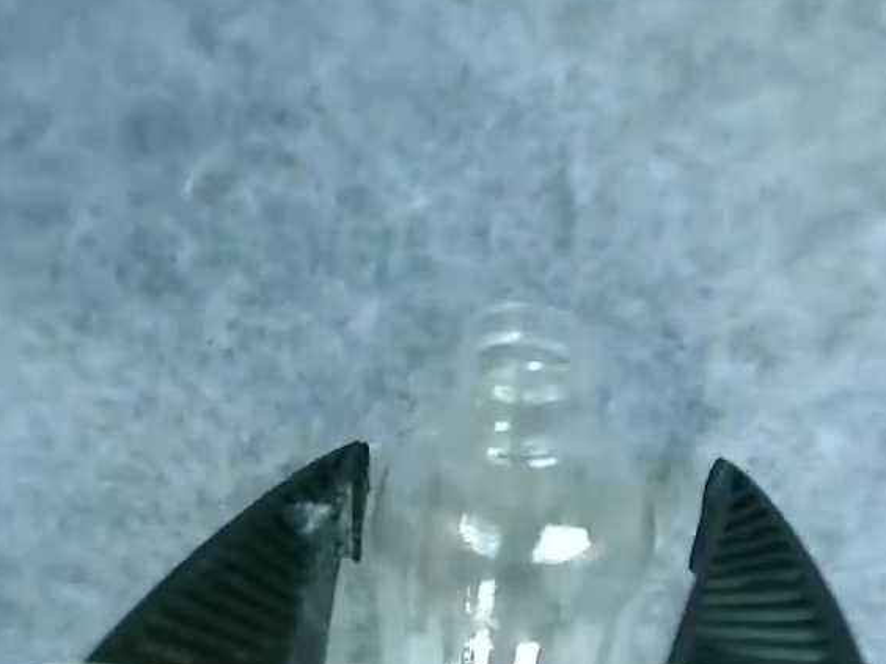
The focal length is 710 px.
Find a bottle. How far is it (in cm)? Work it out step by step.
Location: (511, 547)
Endpoints: (376, 507), (649, 507)
Size in pixels = 649 - 376 = 273 px
True size ≈ 4.9 cm
Depth = focal length * true size / size in pixels = 710 * 4.9 / 273 = 12.7 cm
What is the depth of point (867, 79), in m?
0.093
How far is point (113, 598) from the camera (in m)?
0.153
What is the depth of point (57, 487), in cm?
13.9
